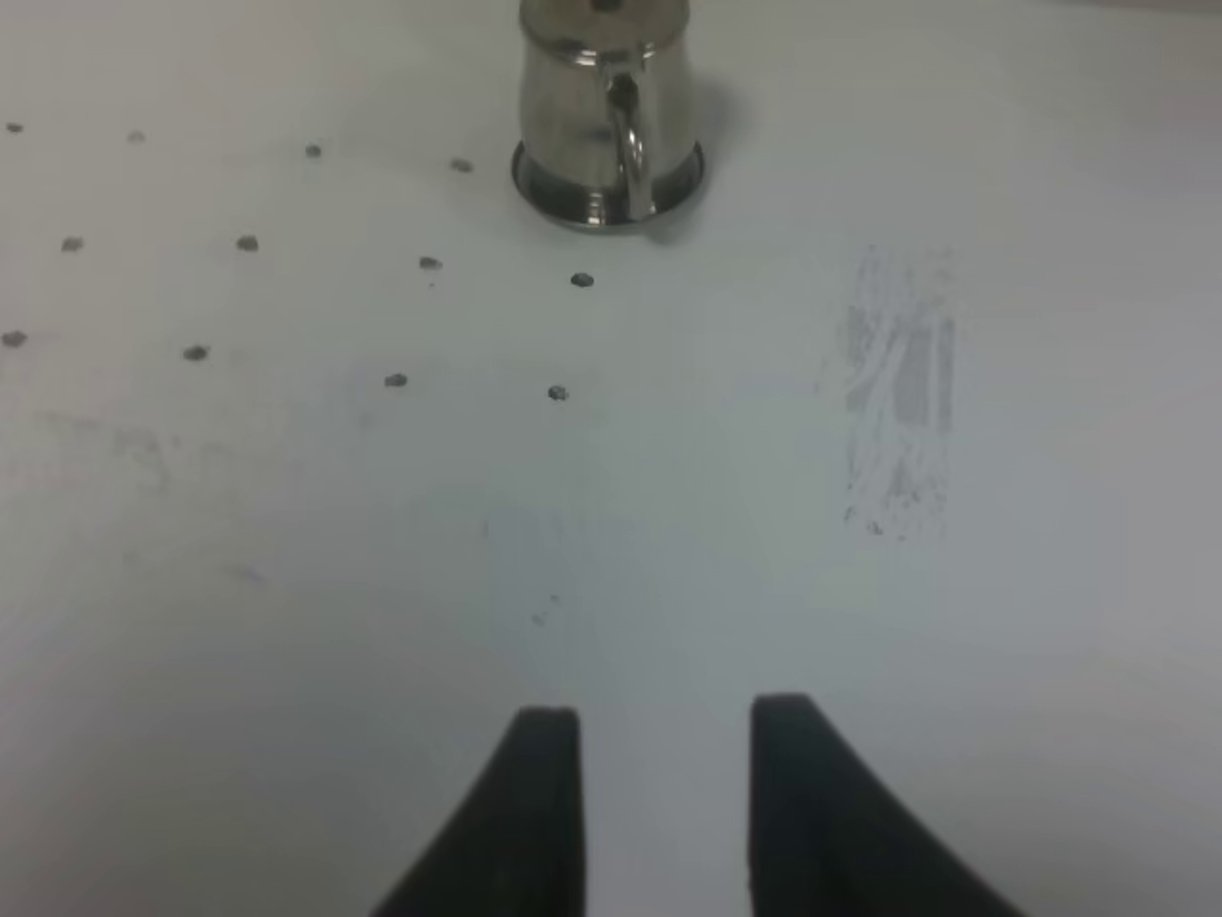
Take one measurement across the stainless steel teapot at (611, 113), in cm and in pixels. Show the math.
True span ≈ 7.9 cm
Endpoints: (520, 113), (695, 113)
Span in pixels = 695 − 520 = 175 px
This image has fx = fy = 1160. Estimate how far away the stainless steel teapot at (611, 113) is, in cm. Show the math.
Distance from the camera = focal length × true span / span in pixels = 1160 × 7.9 / 175 = 52.4 cm
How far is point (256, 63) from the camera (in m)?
0.604
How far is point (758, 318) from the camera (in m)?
0.497
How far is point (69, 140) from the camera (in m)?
0.571
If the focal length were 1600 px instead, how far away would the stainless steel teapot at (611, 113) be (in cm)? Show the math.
Distance from the camera = focal length × true span / span in pixels = 1600 × 7.9 / 175 = 72.2 cm
